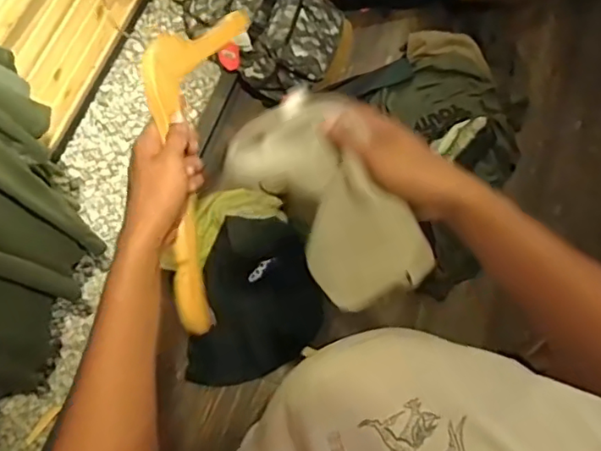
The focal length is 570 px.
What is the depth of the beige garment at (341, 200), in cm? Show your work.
Edges: (266, 110), (378, 300)
True size ≈ 21.0 cm
Apparent size = sqrt((378 - 266)^2 + (300 - 110)^2) = 221 px
Depth = focal length * true size / apparent size = 570 * 21.0 / 221 = 54.2 cm
